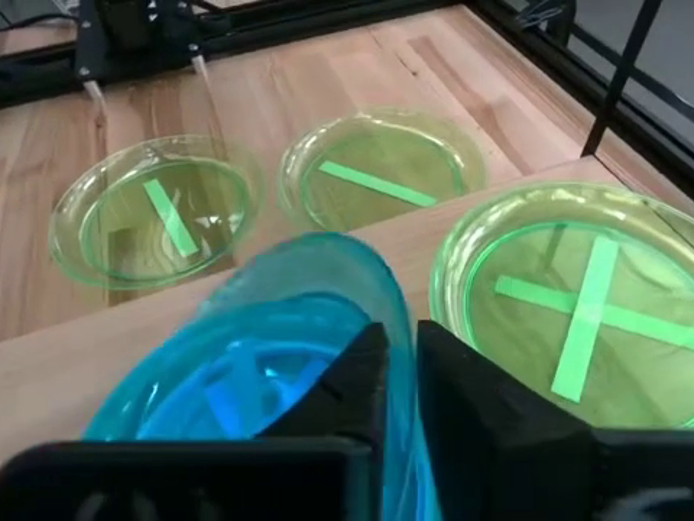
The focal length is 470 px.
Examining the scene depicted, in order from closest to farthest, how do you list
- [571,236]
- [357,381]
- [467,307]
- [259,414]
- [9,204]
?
1. [357,381]
2. [259,414]
3. [467,307]
4. [571,236]
5. [9,204]

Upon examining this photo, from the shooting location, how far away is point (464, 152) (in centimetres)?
37.9

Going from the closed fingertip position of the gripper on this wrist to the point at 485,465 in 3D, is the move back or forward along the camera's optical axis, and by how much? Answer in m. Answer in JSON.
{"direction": "back", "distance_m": 0.047}

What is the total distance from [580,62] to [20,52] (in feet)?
1.84

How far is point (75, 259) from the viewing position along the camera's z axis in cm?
33.8

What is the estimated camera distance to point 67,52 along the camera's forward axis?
49.3cm

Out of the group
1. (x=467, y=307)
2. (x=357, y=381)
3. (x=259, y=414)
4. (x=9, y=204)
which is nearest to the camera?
(x=357, y=381)

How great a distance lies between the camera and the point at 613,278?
0.24 meters

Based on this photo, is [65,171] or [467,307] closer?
[467,307]

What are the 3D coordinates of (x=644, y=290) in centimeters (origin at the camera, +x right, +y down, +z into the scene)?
(15.2, 1.5, 23.6)

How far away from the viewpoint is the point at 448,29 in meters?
0.51

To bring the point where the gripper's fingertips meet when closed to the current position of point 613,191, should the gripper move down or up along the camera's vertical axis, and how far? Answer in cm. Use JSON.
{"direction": "up", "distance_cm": 5.8}

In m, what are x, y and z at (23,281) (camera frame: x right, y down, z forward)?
(-0.224, 0.015, 0.330)

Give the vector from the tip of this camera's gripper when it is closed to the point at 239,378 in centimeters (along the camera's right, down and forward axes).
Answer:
(-6.3, 3.6, 11.0)

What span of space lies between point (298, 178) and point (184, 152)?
109 mm

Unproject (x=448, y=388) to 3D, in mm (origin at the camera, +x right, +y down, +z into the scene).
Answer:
(17, 21, 76)

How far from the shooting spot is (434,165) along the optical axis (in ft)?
1.22

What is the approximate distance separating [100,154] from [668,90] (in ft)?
7.04

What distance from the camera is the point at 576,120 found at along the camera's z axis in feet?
1.30

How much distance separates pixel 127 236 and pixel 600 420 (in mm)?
321

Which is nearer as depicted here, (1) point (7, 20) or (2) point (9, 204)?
(2) point (9, 204)

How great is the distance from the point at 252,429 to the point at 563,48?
438 mm

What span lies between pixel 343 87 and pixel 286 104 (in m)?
0.06

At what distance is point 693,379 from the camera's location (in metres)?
0.20

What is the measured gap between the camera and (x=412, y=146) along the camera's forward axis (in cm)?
38.9

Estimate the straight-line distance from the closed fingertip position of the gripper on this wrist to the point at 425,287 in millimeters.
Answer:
143
